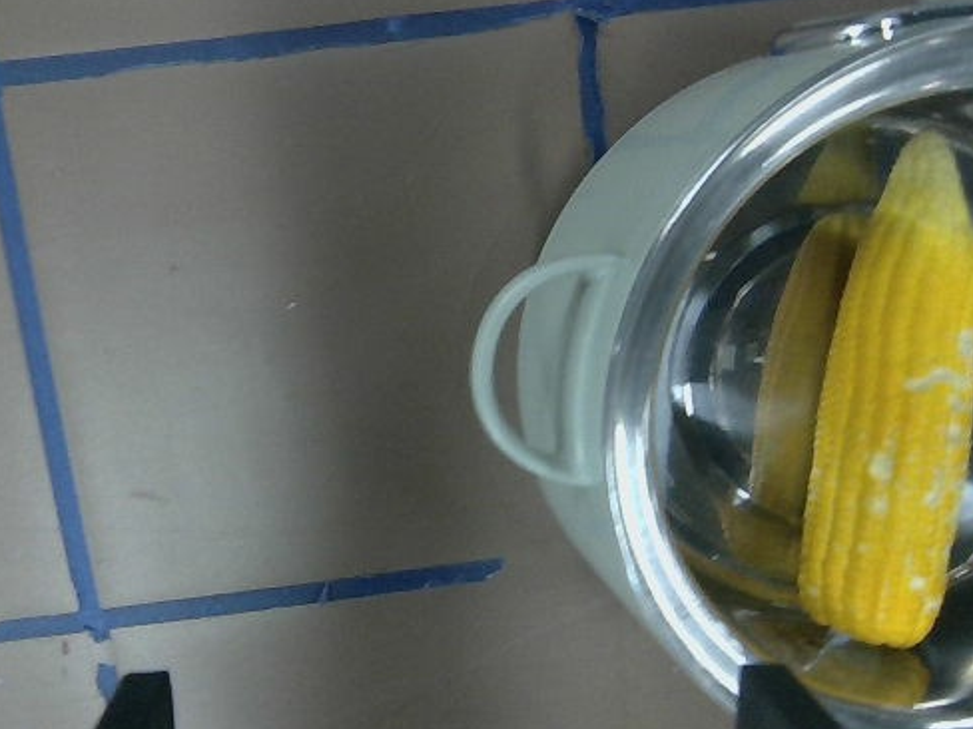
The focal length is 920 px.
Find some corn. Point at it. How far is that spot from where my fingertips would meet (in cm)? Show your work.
Where the fingertips would meet: pixel (447, 688), depth: about 16.0 cm
Corn: pixel (896, 403), depth: about 32.5 cm
Forward = object depth - fingertip depth = 32.5 - 16.0 = 16.5 cm
Right of the fingertips: about 17.1 cm
Down from the fingertips: about -4.1 cm
Distance = sqrt(forward^2 + right^2 + down^2) = sqrt(16.5^2 + 17.1^2 + (-4.1)^2) = 24.1 cm
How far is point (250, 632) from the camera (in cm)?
41.5
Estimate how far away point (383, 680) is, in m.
0.422
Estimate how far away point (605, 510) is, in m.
0.292
